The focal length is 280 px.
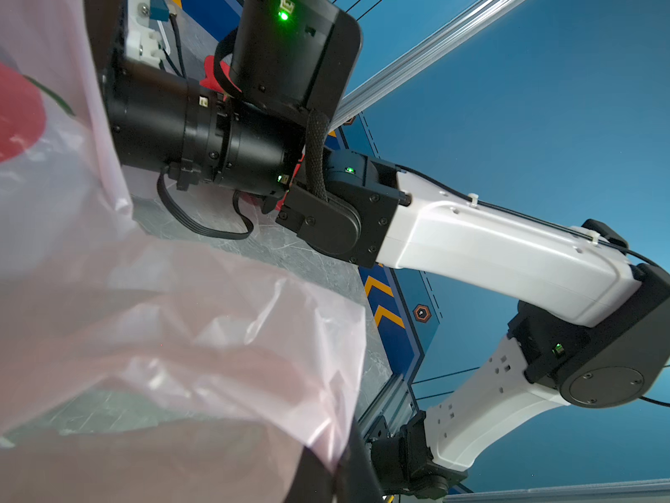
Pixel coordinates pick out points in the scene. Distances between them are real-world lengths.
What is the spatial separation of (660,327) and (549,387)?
0.097 m

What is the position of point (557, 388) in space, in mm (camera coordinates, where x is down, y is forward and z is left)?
(111, 246, -192)

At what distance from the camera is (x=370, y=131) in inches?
33.27

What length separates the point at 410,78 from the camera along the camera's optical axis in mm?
798

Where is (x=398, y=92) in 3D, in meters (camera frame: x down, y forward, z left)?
(-0.432, 0.813, -0.185)

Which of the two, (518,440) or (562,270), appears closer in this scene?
(562,270)

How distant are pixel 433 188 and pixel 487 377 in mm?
231

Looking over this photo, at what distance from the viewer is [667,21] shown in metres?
0.568

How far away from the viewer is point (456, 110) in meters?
0.741

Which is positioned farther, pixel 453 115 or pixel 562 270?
pixel 453 115

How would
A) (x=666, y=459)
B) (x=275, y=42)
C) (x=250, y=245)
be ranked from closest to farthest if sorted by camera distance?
(x=275, y=42), (x=250, y=245), (x=666, y=459)

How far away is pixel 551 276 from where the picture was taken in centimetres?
19.9

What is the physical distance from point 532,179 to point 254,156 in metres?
0.705

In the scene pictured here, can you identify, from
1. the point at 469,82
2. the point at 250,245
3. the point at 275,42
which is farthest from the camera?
the point at 469,82

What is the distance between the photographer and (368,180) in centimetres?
18.6

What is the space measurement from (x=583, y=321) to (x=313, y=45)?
261 millimetres

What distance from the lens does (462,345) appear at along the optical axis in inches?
27.95

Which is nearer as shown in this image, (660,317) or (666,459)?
(660,317)

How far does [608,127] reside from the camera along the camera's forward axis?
0.600m

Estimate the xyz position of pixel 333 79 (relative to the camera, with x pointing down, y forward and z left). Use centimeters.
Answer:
(-9.2, 16.0, 0.1)

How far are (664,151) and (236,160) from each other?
32.27 inches

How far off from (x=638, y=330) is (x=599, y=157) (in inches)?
23.42

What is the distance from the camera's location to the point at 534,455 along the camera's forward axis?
0.626m
